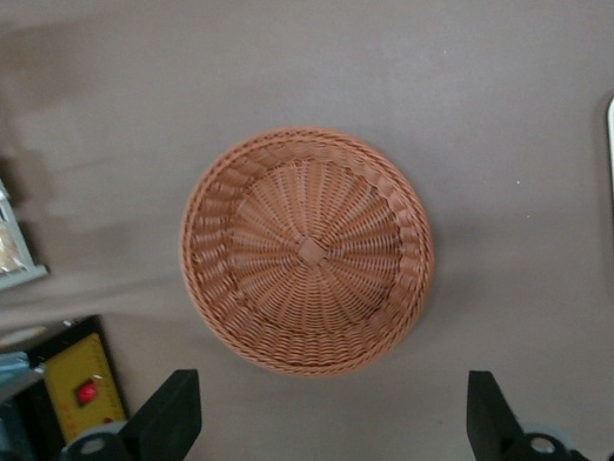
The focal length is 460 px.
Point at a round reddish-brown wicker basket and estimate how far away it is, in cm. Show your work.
Location: (309, 248)
Edges: (181, 251), (432, 251)
Apparent span = 432 - 181 = 251 px
Real span: about 29.0 cm
Distance from the camera = focal length * real span / apparent span = 460 * 29.0 / 251 = 53.1 cm
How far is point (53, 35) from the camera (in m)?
0.549
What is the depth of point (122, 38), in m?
0.543
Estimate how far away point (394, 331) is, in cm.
52.4
